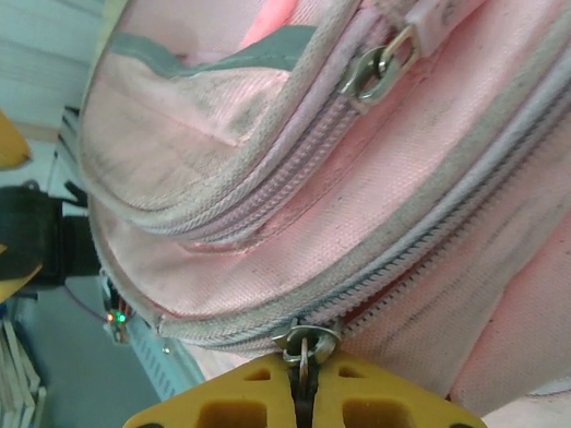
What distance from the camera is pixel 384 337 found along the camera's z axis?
83 millimetres

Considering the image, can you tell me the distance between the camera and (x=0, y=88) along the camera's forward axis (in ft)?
2.001

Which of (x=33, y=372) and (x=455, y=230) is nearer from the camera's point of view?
(x=455, y=230)

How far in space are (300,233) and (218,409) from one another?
0.038m

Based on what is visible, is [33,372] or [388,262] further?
[33,372]

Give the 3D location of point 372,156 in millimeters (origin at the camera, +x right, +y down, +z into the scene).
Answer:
(17, -11, 84)

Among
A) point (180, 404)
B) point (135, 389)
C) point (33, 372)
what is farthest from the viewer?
point (33, 372)

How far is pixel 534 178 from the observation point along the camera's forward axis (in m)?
0.076

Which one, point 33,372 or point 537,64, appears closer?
point 537,64

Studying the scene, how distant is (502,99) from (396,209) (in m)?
0.025

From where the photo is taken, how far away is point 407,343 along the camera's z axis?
0.083 m

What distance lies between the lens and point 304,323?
85mm

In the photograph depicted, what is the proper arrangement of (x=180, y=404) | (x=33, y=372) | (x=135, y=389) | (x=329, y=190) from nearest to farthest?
(x=180, y=404)
(x=329, y=190)
(x=135, y=389)
(x=33, y=372)

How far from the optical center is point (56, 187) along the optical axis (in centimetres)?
68.2

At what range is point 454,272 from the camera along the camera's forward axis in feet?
0.258

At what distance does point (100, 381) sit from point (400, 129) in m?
0.547

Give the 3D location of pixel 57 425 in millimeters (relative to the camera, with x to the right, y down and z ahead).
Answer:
(-328, 304, 625)

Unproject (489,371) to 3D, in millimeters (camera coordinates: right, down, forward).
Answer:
(44, 34, 89)

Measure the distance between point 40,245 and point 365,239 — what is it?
375 mm

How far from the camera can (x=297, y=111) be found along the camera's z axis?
87 millimetres

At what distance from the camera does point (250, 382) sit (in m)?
0.076

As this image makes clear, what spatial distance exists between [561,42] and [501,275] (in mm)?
42

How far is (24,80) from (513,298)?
27.84 inches
